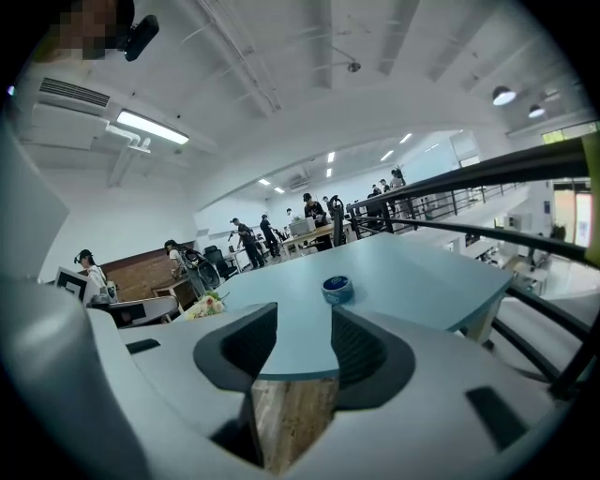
How long would a straight line from the point at column 270, row 301 to the point at column 176, row 217 be, in metres?
3.62 m

The point at column 176, row 217 is how far from the camera, in metres?
2.66 m

Check whether the distance from the camera to the point at column 317, row 105 exceeds 5 m.
no

What is the true 3D distance from the point at column 299, row 125 to the point at column 291, row 320, in metres?
3.20 m

How far are the point at column 356, row 166 and the point at column 317, row 105 from each other, in metres?
3.19 m

How much further away from here is the point at column 356, row 166 than the point at column 291, row 320, in metres?
4.56 m

